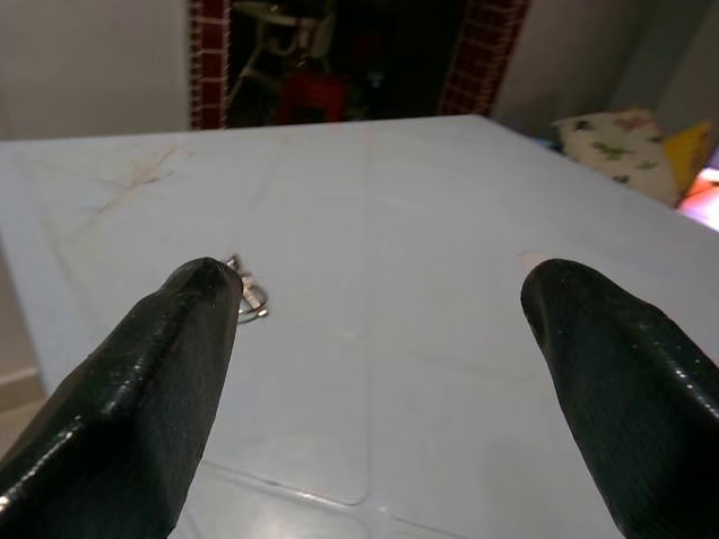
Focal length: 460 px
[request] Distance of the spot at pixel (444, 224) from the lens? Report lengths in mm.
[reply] About 462 mm
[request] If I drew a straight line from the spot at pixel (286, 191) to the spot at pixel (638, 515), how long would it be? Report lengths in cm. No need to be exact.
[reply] About 42 cm
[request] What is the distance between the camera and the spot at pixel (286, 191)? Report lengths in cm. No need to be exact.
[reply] About 45 cm
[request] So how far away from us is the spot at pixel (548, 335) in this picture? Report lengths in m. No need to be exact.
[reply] About 0.09 m
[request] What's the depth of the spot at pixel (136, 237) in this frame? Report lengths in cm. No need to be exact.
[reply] About 34 cm
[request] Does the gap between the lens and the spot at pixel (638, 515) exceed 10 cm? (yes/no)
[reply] No
